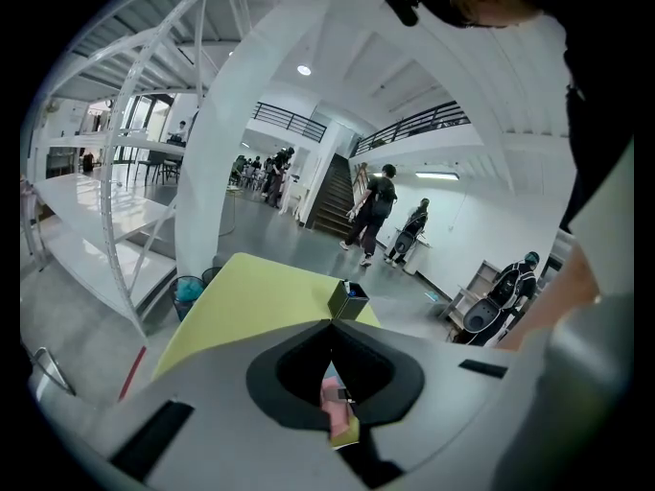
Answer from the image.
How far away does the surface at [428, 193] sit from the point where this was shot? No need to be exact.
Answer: 3.1 m
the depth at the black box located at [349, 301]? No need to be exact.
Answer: 0.4 m
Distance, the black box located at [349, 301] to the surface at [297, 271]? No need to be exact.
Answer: 0.3 m
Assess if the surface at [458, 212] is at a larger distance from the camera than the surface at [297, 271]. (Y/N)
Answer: Y
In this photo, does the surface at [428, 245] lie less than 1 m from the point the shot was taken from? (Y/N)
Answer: N
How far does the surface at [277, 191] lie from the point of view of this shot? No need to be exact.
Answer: 3.2 m
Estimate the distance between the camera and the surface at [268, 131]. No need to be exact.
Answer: 4.3 m
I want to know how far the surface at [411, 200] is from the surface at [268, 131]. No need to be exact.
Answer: 5.4 m
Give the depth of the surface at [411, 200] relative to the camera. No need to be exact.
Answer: 3.5 m
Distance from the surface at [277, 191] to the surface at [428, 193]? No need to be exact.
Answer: 3.7 m
